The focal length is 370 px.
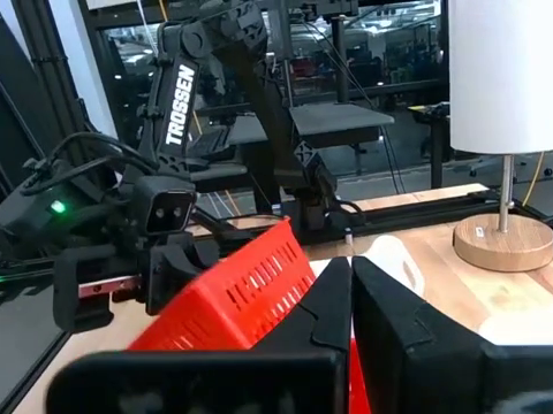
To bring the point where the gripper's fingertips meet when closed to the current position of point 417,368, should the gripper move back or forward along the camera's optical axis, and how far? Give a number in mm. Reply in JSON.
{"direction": "back", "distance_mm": 55}

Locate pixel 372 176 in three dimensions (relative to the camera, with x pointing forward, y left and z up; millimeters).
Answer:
(3571, -944, 297)

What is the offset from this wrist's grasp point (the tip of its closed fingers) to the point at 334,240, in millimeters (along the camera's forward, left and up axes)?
(562, -84, -43)

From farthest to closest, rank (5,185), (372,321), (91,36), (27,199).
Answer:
(91,36) > (5,185) > (27,199) > (372,321)

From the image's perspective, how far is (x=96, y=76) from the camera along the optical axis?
11.245ft

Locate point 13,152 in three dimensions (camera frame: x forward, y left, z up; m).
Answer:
(2.486, 1.614, 0.338)

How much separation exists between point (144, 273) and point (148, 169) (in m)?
0.12

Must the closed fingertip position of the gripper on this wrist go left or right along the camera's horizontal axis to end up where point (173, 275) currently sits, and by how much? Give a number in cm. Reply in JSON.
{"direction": "left", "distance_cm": 10.1}

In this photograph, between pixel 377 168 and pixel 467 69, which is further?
pixel 377 168

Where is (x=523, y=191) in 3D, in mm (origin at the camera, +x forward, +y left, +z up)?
(2842, -2018, 127)

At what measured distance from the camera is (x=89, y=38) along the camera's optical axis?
3.43 m

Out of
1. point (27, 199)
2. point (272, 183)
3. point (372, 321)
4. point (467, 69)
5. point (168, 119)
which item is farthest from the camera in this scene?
point (272, 183)

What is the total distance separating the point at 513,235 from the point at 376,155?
3.13 m

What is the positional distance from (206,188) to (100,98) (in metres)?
2.89

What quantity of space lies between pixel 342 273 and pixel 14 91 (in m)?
3.04

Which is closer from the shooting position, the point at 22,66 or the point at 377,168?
the point at 22,66

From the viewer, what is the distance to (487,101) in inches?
17.42

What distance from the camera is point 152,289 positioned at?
29.3cm

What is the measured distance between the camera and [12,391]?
1.467 feet

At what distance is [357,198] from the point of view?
10.154ft

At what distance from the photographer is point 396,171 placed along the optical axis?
346.9 centimetres

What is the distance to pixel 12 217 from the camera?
1.061 ft

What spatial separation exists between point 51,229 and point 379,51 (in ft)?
11.76

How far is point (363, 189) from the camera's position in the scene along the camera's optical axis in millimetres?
3286

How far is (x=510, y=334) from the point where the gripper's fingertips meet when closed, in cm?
26.3

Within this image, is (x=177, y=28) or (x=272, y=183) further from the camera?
(x=272, y=183)

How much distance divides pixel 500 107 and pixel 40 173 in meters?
0.50
